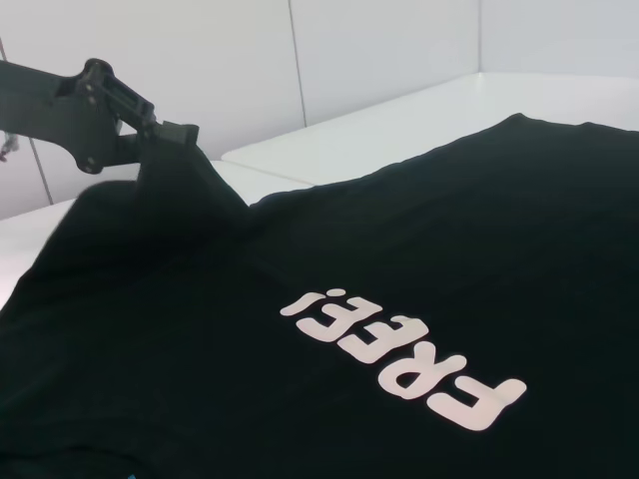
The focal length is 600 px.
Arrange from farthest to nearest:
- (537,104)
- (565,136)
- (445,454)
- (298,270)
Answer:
(537,104), (565,136), (298,270), (445,454)

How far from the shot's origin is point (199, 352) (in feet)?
1.255

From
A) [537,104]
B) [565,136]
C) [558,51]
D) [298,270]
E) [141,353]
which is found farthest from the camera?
[558,51]

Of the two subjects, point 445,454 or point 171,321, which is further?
point 171,321

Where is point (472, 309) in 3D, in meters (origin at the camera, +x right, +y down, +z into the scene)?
(0.095, 0.044, 0.390)

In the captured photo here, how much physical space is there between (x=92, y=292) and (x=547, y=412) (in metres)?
0.342

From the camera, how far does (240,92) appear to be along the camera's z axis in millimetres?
897

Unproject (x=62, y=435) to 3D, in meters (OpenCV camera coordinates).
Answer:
(-0.140, 0.103, 0.325)

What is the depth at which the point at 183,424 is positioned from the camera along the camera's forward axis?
0.320 meters

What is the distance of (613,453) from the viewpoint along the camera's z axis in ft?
0.874

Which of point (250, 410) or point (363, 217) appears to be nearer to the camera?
point (250, 410)

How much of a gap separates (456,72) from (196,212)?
769 millimetres

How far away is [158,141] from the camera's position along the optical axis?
0.473 meters

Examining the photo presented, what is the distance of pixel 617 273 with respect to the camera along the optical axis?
0.411 metres

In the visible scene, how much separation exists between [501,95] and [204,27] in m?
0.470

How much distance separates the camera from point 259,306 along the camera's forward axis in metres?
0.429

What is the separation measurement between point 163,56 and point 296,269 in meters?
0.480

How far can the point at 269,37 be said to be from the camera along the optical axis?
0.899m

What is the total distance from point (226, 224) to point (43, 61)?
38.8 cm

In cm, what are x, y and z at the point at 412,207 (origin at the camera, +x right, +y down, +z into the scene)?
(8.3, -3.3, 57.0)

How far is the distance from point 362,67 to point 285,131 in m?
0.178

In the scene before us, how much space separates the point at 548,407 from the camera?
299 mm

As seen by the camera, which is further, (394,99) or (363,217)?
(394,99)
